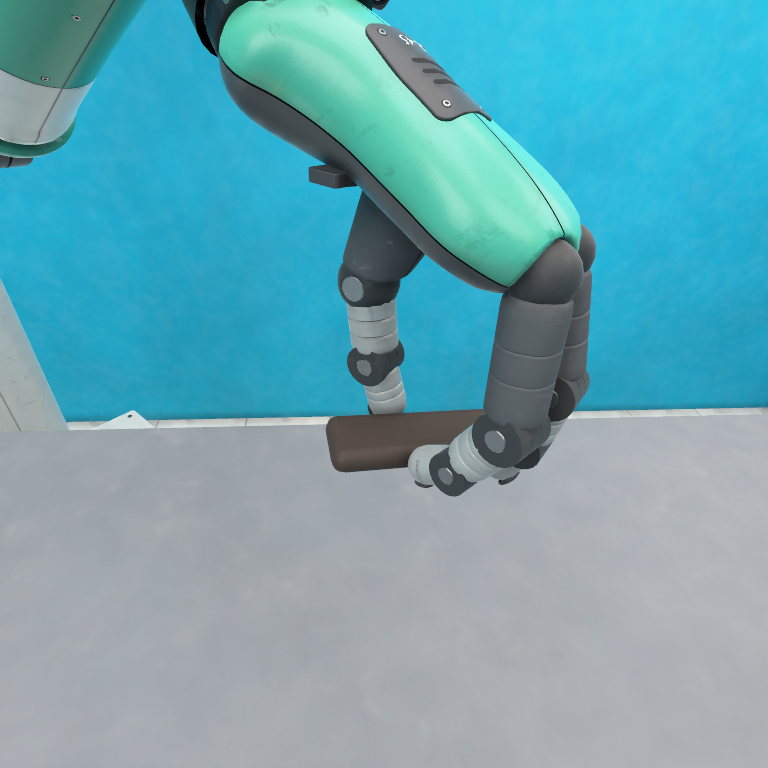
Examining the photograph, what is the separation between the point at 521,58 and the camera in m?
1.077

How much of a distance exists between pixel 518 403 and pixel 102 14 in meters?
0.262

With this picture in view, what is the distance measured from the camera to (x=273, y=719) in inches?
10.87

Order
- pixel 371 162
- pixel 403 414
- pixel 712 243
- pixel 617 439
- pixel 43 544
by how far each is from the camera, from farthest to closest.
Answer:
pixel 712 243
pixel 617 439
pixel 43 544
pixel 403 414
pixel 371 162

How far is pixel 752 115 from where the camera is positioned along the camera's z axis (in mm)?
1212

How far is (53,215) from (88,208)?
9.3cm

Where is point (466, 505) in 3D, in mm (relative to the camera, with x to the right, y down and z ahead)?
(78, 115, 422)

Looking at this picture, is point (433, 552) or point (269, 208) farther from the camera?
point (269, 208)

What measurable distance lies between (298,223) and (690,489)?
1107mm

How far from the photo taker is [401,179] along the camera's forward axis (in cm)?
13.7

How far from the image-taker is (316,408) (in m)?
1.631

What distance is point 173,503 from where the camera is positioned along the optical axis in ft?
1.317

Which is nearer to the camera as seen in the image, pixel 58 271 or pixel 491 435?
pixel 491 435

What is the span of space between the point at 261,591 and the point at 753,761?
0.336 metres

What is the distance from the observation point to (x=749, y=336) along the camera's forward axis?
1664 millimetres

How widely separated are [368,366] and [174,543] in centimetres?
25.7

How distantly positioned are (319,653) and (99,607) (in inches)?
6.45

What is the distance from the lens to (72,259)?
123.1 centimetres

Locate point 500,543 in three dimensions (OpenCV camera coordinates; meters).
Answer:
(0.102, 0.139, 0.391)

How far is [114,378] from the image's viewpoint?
1.464 meters

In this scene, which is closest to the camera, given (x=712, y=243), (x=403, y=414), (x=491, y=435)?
(x=491, y=435)

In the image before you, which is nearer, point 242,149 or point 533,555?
point 533,555

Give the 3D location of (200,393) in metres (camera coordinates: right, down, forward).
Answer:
(-0.630, 0.033, 1.536)
